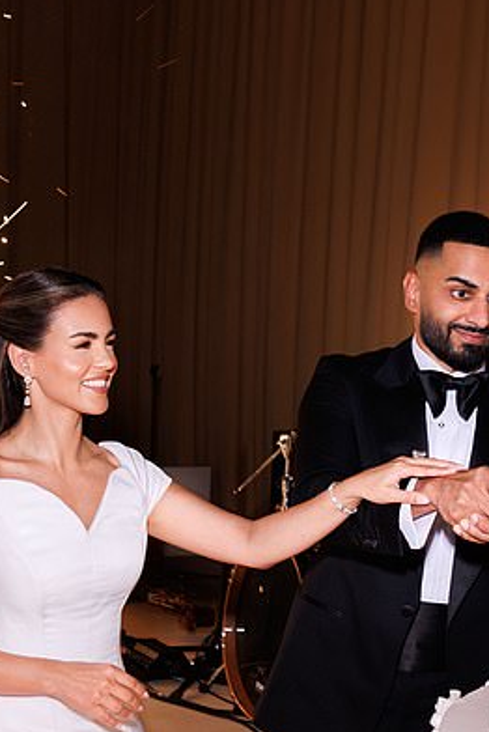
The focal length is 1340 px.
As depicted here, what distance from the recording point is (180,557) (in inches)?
359

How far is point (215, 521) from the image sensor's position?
287cm

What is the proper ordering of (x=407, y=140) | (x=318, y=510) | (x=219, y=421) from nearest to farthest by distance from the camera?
1. (x=318, y=510)
2. (x=407, y=140)
3. (x=219, y=421)

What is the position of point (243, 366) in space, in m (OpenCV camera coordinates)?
(-0.01, 0.01, 9.40)

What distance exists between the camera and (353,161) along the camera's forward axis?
8.40 meters

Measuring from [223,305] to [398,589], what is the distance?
6.97m

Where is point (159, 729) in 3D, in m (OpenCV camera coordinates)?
(-0.38, 1.61, 5.81)

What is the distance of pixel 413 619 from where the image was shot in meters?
2.81

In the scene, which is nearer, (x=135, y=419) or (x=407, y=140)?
(x=407, y=140)

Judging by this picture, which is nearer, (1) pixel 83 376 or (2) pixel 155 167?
(1) pixel 83 376

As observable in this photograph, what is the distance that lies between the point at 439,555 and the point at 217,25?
24.9 feet

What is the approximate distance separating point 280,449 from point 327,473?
9.21 ft

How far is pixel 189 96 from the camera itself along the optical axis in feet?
33.5

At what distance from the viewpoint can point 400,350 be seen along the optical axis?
3.04m

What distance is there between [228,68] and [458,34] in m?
2.60

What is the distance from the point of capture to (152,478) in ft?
9.49

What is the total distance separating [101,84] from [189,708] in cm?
624

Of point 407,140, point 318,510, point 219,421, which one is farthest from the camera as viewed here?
point 219,421

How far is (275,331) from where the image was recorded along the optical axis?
904cm

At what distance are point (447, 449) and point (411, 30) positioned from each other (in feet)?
17.5

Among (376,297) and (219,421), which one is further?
(219,421)

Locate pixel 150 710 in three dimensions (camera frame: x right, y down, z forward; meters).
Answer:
(-0.43, 1.59, 6.06)

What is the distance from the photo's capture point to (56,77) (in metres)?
10.8
